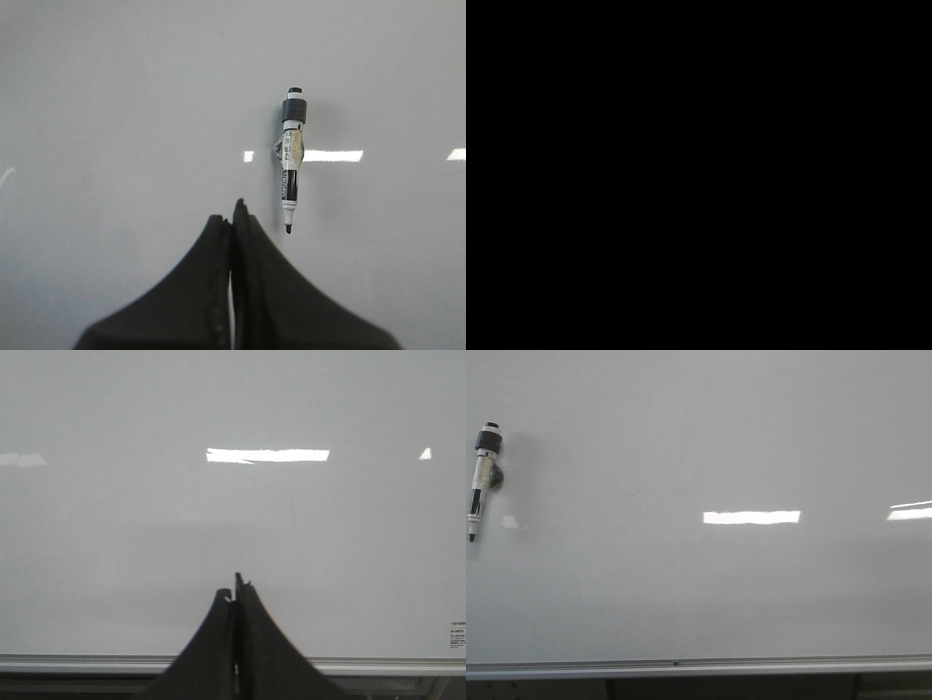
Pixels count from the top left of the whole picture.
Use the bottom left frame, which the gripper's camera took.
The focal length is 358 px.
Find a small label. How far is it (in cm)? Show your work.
Location: (458, 633)
Edges: (457, 621), (457, 647)
Span in pixels = 647 − 621 = 26 px
Actual span ≈ 2.8 cm
Depth = focal length × actual span ÷ span in pixels = 358 × 2.8 ÷ 26 = 38.6 cm
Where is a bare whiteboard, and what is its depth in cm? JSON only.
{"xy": [146, 554], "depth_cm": 36.3}
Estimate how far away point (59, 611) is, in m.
0.372
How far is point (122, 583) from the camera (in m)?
0.367
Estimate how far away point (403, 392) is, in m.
0.341
